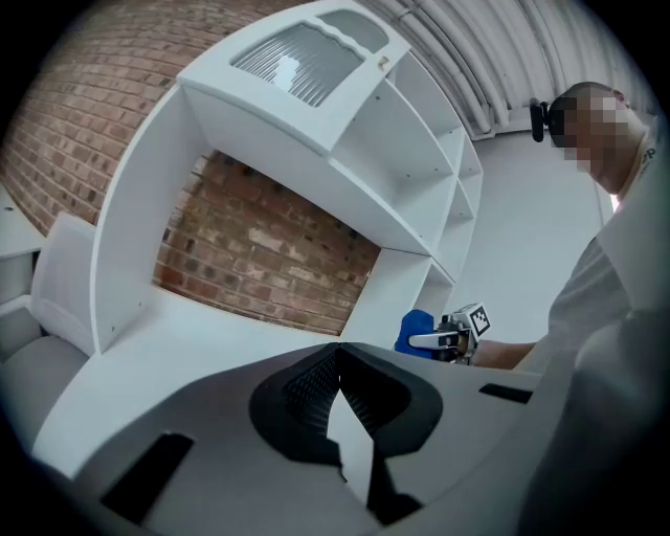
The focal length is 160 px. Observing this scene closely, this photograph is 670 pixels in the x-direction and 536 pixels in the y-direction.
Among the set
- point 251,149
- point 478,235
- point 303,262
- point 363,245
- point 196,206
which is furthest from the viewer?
point 478,235

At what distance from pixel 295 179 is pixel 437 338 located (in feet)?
1.549

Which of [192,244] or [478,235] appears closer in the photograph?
[192,244]

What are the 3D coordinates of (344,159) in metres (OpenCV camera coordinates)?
(0.028, -0.373, 0.484)

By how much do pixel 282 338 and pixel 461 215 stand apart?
3.034 feet

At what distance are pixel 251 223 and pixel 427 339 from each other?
0.564 meters

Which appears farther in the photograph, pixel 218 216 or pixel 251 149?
pixel 218 216

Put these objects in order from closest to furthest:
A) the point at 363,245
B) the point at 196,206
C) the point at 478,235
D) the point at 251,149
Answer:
1. the point at 251,149
2. the point at 196,206
3. the point at 363,245
4. the point at 478,235

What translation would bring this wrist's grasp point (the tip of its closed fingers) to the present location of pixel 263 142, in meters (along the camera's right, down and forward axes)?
(-0.148, -0.290, 0.128)

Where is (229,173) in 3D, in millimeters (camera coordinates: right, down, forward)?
(-331, -291, 391)

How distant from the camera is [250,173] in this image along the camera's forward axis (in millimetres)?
422

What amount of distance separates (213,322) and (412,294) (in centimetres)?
61.8

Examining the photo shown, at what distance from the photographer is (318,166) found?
0.264 m

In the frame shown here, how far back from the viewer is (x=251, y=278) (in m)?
0.500

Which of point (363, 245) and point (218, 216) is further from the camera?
point (363, 245)

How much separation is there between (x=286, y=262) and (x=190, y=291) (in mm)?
346

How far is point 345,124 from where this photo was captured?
8.38 inches

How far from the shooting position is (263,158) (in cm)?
30.3

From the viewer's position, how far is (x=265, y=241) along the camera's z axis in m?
0.496

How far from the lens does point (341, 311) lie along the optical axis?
72.1 cm

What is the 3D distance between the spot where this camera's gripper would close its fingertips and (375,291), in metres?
0.488

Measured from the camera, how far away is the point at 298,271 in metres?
0.578

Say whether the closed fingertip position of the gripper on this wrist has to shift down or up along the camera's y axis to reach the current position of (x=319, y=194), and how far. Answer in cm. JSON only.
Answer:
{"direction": "up", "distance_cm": 24.5}

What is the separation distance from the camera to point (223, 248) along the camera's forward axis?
43.6cm

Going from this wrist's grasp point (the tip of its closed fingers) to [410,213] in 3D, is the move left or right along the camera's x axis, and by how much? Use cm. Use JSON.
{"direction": "right", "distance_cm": 26.7}

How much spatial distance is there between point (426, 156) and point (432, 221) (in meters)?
0.231

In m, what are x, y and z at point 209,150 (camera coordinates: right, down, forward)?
(-0.390, -0.360, 0.339)
